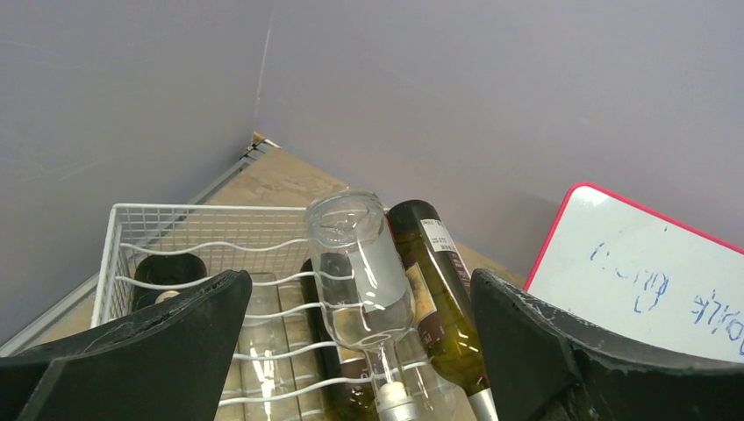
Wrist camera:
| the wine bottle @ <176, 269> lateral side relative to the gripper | left |
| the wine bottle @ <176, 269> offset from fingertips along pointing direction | 15.0 cm |
